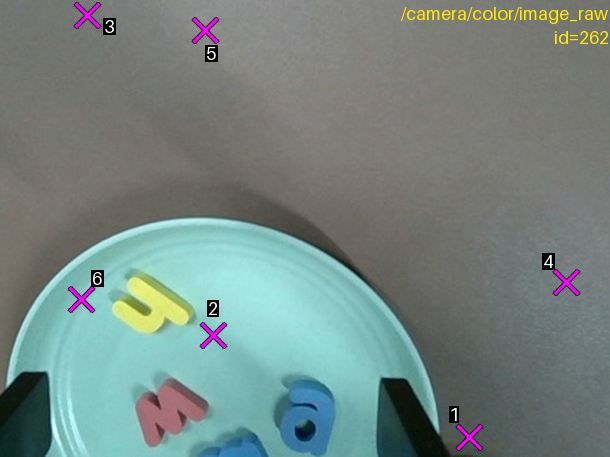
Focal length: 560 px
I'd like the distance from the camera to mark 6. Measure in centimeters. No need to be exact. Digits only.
26
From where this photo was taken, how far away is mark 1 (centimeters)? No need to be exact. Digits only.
28
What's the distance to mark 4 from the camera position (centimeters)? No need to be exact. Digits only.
26
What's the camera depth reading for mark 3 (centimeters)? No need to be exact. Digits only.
24
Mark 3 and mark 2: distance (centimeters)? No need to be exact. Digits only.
16
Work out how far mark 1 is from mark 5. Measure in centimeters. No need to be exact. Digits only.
23
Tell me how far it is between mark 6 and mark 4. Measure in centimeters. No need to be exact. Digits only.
22
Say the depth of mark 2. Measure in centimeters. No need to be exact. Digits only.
27
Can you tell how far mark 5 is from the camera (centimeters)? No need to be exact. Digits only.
24
